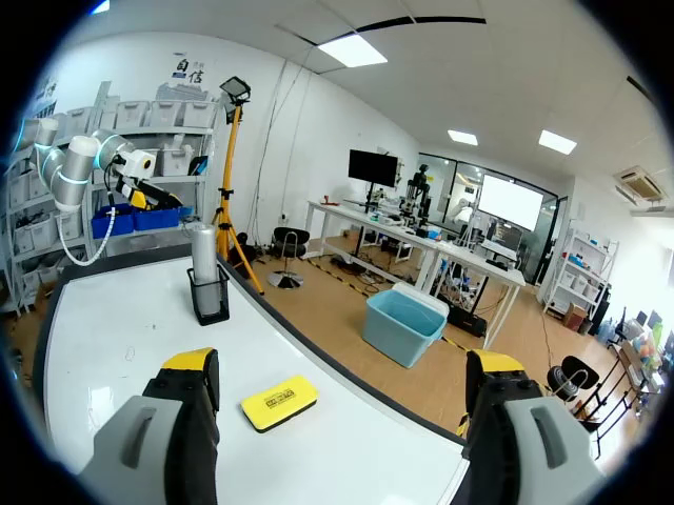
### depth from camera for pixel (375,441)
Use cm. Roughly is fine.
23

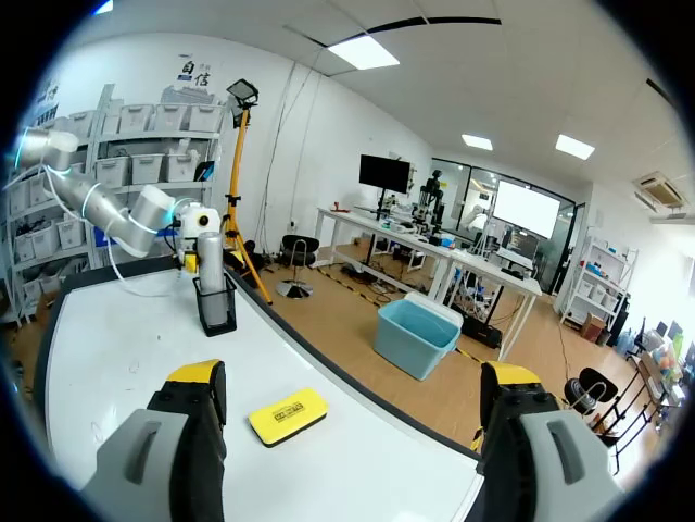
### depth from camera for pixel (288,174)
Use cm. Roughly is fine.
269

